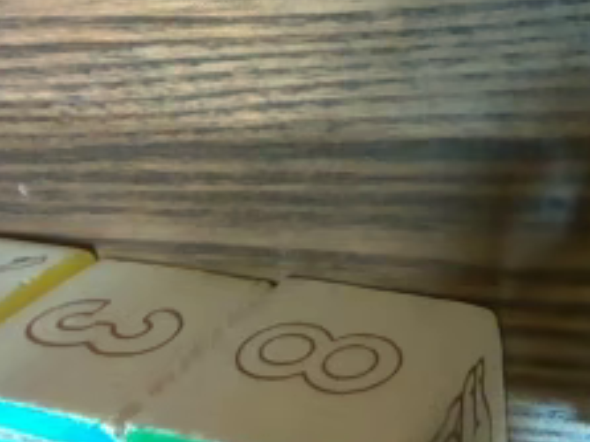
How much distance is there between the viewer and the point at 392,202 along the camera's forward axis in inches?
3.99

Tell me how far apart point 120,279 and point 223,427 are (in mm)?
39

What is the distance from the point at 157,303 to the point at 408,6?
50 millimetres

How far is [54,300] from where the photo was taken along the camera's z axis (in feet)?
0.39

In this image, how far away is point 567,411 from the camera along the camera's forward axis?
0.10m

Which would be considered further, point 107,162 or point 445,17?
point 107,162

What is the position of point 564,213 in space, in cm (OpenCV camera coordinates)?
(2.9, -0.1, 9.0)

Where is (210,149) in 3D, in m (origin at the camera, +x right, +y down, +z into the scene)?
(-0.010, -0.009, 0.112)

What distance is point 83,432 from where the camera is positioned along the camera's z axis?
97mm

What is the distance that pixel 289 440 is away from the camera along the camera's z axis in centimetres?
8.6

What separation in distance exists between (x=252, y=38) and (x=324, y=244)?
2.6 centimetres

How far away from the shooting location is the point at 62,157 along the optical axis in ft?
0.41

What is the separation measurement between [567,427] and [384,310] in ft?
0.09

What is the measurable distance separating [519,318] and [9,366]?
5.8 cm

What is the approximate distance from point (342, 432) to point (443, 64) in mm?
39

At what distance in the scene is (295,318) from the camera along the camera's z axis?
10.5cm

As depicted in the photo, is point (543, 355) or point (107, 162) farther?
point (107, 162)

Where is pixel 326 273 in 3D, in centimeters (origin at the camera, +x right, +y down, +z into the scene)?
(0.4, 0.7, 11.1)

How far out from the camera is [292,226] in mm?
111

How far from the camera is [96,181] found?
125mm
